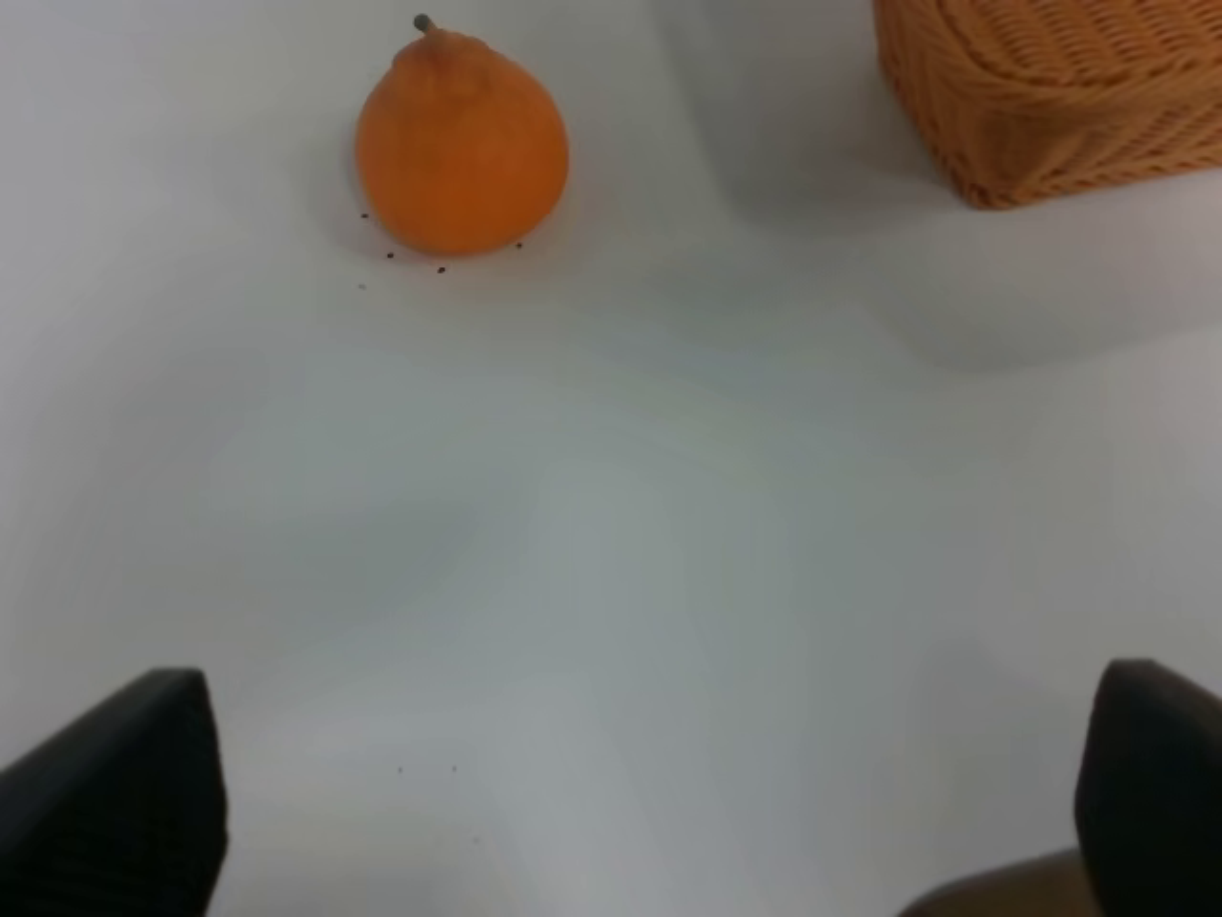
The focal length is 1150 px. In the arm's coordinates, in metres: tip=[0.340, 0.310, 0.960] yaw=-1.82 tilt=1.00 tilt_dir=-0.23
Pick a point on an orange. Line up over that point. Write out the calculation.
Orange: pixel (461, 146)
Where the gripper would land: below the image
Error right in the image: about -0.064 m
Error up in the image: about 0.291 m
Image right, in the arm's axes = (cos(yaw), sin(yaw)) = (cos(-1.82), sin(-1.82)) = (-0.247, -0.969)
Image up, in the arm's axes = (-sin(yaw), cos(yaw)) = (0.969, -0.247)
Move = error right * image right + error up * image up = -0.064 * (-0.247, -0.969) + 0.291 * (0.969, -0.247) = (0.298, -0.010) m
New position = tip + move = (0.340, 0.310) + (0.298, -0.010) = (0.638, 0.300) m
Distance to move = sqrt(0.298^2 + (-0.010)^2) = 0.298 m
Lined up to begin with (within 0.02 m)? 0.298 >= 0.02, so no
